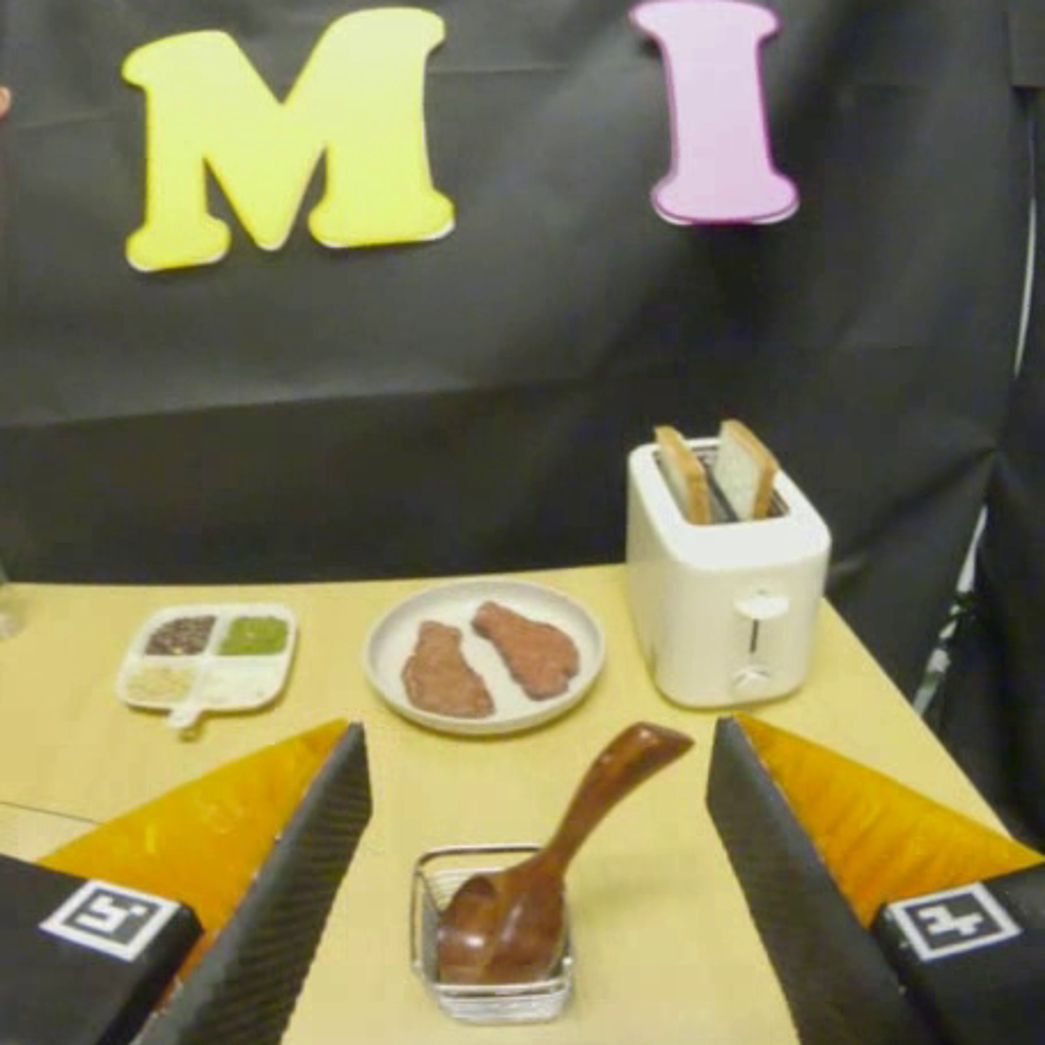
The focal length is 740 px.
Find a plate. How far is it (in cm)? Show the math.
Location: (445, 601)
Edges: (365, 658), (603, 658)
Span in the image = 603 − 365 = 238 px
True span ≈ 20.4 cm
Depth = focal length × true span ÷ span in the image = 740 × 20.4 ÷ 238 = 63.4 cm
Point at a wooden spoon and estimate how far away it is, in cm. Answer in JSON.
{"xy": [505, 906], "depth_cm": 28.1}
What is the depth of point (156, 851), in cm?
8.1
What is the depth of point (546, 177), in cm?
74.8
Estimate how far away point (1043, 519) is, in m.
0.801
